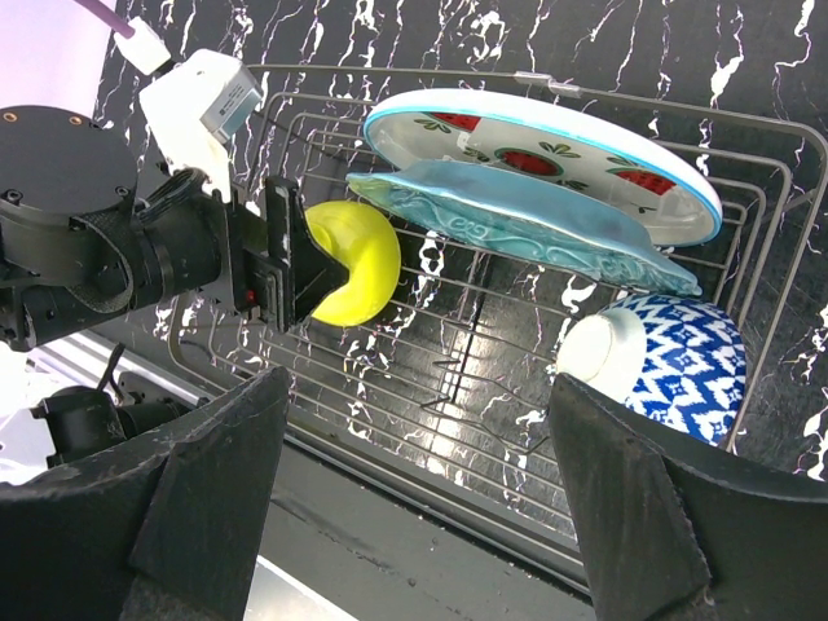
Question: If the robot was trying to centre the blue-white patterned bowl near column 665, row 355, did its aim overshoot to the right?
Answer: No

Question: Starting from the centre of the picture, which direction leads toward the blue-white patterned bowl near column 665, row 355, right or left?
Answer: Right

